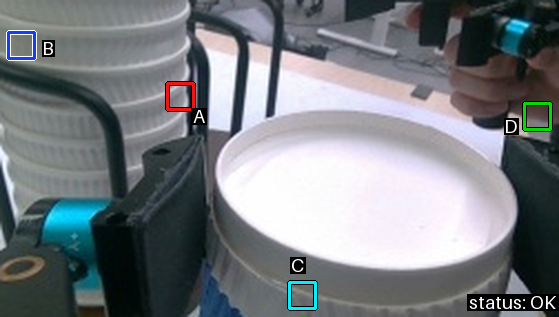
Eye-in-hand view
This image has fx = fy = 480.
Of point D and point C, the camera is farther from point D.
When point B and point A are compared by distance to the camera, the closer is point B.
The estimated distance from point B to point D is 30 centimetres.
